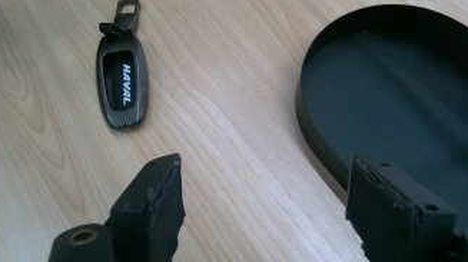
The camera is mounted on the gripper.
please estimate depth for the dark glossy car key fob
9.9 in

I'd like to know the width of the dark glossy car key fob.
1.5 in

